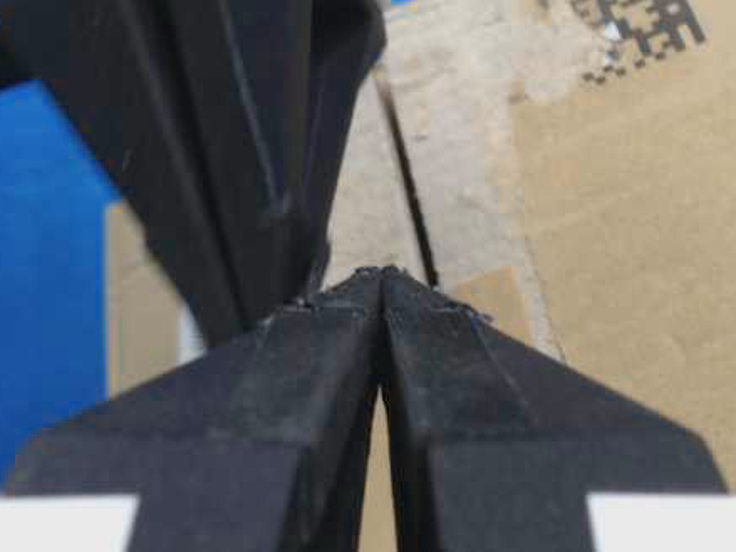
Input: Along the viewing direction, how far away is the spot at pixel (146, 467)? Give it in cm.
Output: 7.3
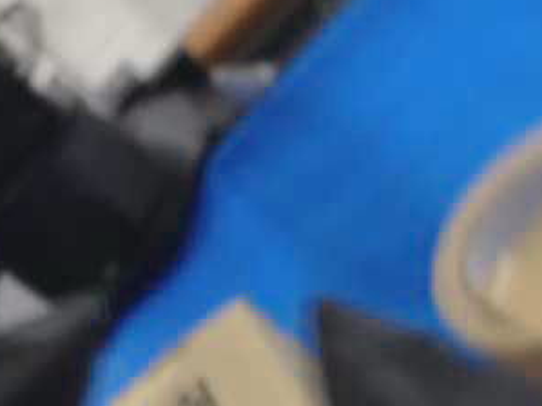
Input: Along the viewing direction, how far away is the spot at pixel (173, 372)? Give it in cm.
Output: 39.3
